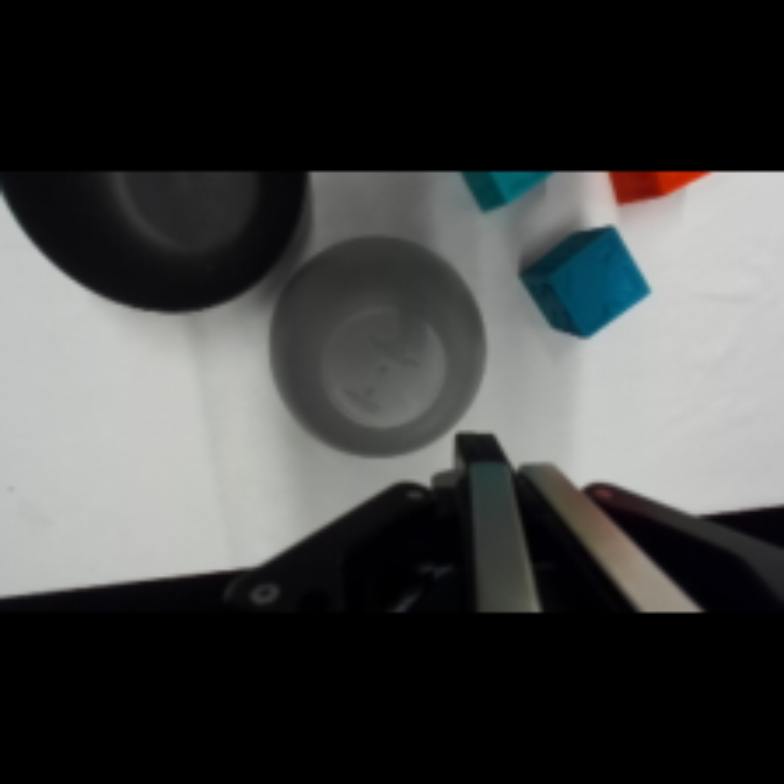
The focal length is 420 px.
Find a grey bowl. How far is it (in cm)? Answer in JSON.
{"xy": [379, 348], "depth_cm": 28.6}
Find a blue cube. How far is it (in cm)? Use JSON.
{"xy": [593, 278], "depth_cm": 29.8}
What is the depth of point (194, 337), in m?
0.330
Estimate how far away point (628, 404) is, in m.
0.381
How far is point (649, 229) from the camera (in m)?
0.342
